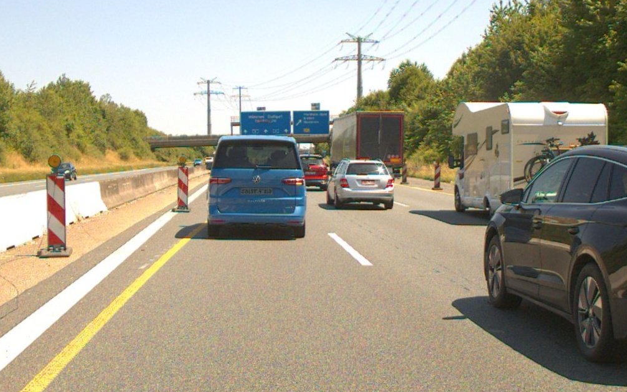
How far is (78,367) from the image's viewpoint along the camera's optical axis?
7128mm

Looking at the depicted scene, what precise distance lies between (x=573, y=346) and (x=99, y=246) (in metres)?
9.81

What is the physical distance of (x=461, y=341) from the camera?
8531mm

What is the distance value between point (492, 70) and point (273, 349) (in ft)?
233

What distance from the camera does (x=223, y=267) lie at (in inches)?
540

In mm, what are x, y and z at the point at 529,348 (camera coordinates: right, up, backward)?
(1737, -1171, -8238)

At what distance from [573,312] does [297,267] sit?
19.5 ft

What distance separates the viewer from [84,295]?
1091cm

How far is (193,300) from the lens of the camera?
10.8m

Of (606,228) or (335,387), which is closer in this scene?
(335,387)

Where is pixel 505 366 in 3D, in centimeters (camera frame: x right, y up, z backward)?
(141, -119, -747)

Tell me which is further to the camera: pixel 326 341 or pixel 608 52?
pixel 608 52

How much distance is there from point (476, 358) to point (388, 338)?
102cm

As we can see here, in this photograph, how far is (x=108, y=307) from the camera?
33.2ft

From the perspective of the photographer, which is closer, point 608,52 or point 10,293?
point 10,293

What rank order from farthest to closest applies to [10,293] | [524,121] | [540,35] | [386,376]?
[540,35] > [524,121] > [10,293] > [386,376]

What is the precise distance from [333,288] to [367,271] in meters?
1.83

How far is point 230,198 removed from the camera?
18325mm

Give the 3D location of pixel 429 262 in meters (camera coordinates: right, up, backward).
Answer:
(1.69, -0.93, -14.82)

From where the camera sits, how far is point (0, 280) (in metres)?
12.3

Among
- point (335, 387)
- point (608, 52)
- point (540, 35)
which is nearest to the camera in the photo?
point (335, 387)

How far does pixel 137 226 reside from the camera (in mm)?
21108

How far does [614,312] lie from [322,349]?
2246 mm
